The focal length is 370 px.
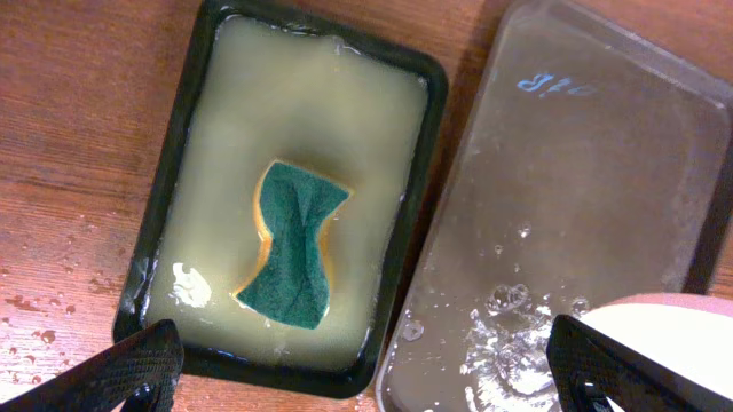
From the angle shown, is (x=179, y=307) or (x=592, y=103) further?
(x=592, y=103)

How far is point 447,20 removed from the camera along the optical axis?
1.102 feet

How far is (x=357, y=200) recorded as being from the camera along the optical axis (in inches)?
12.44

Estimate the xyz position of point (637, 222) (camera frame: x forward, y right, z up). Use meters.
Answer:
(0.376, 0.275, -0.016)

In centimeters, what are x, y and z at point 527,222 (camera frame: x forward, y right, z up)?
(35.3, 15.1, -1.5)

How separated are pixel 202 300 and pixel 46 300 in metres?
0.11

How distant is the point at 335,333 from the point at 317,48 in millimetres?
238

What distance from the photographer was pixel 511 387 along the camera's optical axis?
35.3cm

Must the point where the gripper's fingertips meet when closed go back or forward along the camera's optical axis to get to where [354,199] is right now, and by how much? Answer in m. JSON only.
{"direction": "forward", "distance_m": 0.220}

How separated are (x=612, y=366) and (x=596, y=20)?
0.40 m

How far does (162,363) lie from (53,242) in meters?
0.27

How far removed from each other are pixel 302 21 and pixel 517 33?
0.660ft

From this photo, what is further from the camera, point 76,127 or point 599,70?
point 599,70

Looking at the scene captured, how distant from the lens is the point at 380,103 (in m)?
0.32

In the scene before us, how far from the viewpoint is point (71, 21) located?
0.911 ft

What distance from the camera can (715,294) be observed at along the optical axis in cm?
39.2

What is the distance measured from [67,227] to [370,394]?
279mm

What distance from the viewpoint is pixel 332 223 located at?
1.024ft

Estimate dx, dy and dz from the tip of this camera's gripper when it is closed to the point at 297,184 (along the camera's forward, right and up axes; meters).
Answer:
(0.187, -0.053, 0.050)

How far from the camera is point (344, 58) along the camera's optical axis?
310 mm

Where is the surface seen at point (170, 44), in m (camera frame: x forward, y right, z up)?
(0.291, -0.156, 0.128)

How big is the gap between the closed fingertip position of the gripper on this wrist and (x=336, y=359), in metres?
0.24

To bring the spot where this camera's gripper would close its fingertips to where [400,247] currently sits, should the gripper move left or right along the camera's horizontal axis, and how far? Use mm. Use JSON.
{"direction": "right", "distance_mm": 28}

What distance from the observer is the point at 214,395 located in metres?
0.30

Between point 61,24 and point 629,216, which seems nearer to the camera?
point 61,24
